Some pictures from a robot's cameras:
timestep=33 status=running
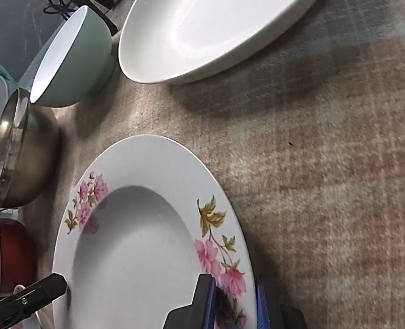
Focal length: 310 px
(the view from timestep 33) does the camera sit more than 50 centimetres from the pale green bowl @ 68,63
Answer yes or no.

no

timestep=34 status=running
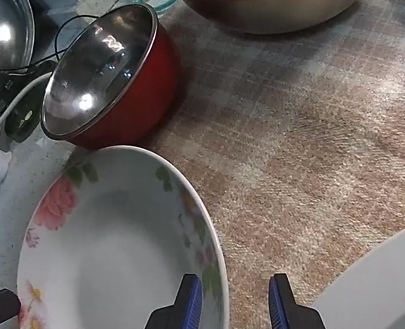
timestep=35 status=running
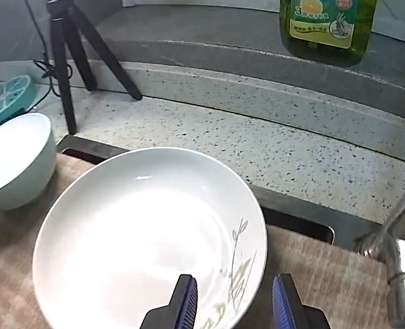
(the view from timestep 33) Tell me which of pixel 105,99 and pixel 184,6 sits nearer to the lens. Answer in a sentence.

The nearer one is pixel 184,6.

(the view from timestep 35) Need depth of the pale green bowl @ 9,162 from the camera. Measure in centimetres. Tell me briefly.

25.3 centimetres or so.

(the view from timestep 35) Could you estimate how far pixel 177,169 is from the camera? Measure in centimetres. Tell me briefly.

Estimated at 26.0 centimetres.

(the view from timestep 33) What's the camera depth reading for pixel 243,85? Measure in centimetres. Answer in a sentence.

Its depth is about 16.8 centimetres.

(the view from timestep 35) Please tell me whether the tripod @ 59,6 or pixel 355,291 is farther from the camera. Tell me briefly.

Farther: the tripod @ 59,6

